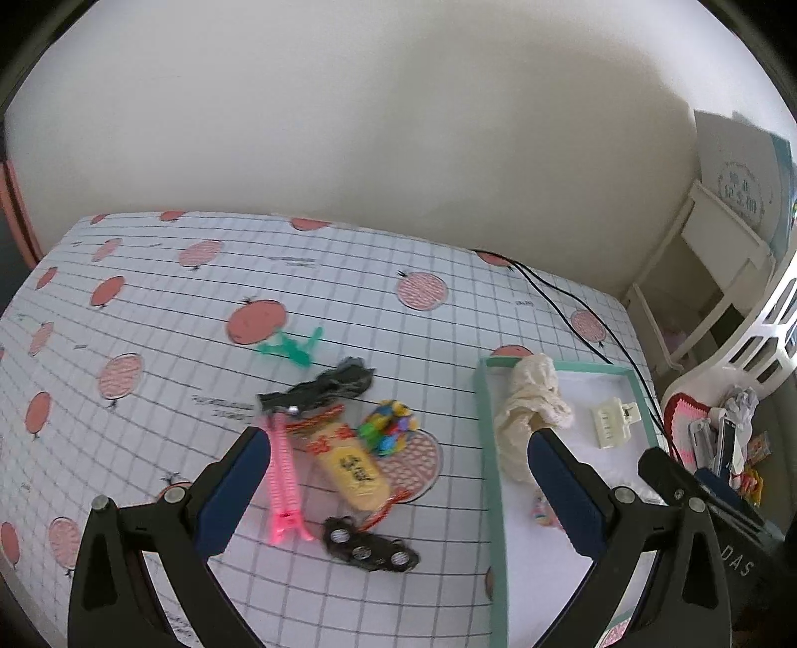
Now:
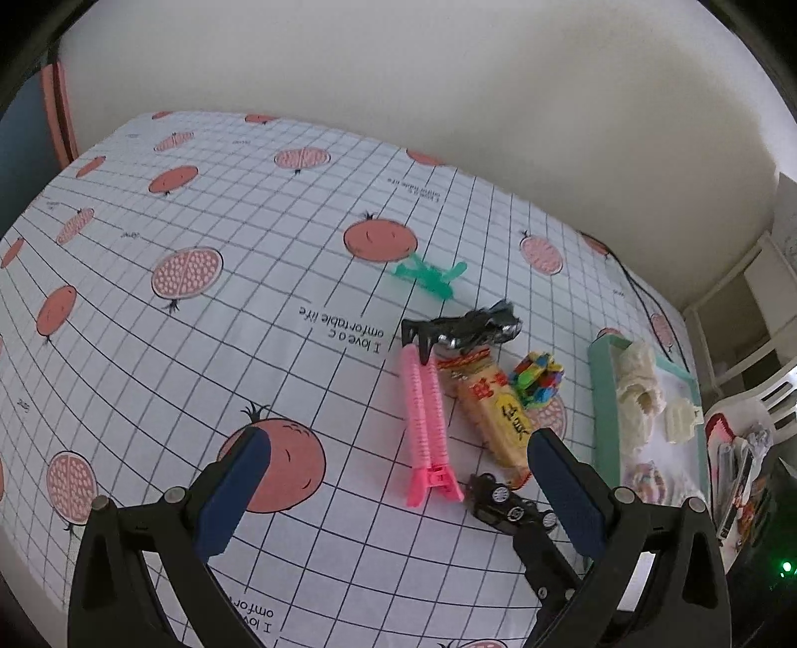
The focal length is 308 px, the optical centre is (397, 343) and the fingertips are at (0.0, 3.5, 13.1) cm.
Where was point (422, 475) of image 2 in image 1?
[275, 520]
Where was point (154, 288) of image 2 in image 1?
[100, 391]
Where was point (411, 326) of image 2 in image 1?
[264, 400]
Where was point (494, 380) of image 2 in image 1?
[334, 436]
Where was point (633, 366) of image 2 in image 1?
[520, 386]
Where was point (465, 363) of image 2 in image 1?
[315, 422]
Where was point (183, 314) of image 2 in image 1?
[120, 410]
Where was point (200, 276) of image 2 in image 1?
[128, 378]
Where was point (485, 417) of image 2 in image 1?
[325, 469]
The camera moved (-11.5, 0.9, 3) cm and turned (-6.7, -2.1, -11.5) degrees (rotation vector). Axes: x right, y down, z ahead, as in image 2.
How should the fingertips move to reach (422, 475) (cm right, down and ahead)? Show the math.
In image 1: (275, 520)
Lens distortion: too large to triangulate
Depth by eye ≈ 16.5 cm
Right of the camera ≈ 1.4 cm
Down from the camera ≈ 7.6 cm
Offset = (right, down, depth) - fingertips = (1.4, 7.6, 16.5) - (0.0, 3.5, 13.1) = (1.4, 4.1, 3.4) cm
Between the fingers? no
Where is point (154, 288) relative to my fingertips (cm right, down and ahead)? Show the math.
In image 1: (100, 391)
Lens distortion: too large to triangulate
Depth by eye ≈ 19.9 cm
Right of the camera ≈ -20.7 cm
Down from the camera ≈ -4.7 cm
Offset = (right, down, depth) - fingertips = (-20.7, -4.7, 19.9) - (0.0, 3.5, 13.1) = (-20.7, -8.2, 6.8) cm
Between the fingers? no
